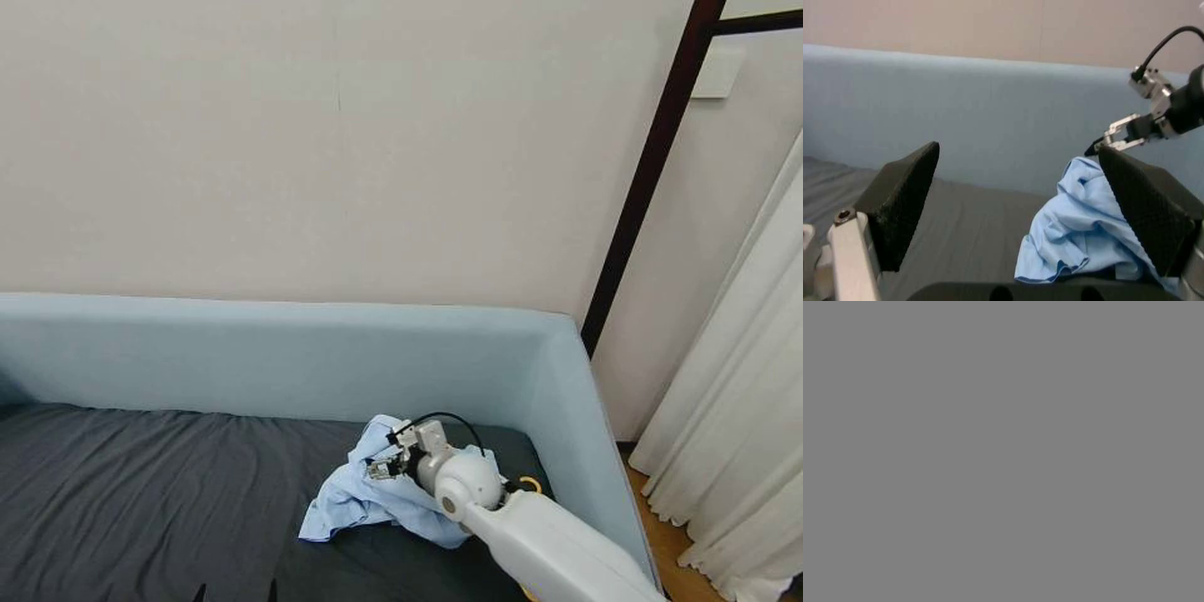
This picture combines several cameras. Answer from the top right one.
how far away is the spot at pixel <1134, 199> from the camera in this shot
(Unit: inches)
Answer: ~3.8 inches
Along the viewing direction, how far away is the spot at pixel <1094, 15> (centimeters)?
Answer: ~78.3 centimeters
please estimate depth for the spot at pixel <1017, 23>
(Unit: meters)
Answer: ~0.818 meters
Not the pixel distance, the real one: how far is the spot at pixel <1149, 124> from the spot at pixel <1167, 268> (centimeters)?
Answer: ~37.3 centimeters
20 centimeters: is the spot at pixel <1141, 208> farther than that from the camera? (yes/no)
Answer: no
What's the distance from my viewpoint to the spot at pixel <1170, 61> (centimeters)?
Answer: ~77.9 centimeters
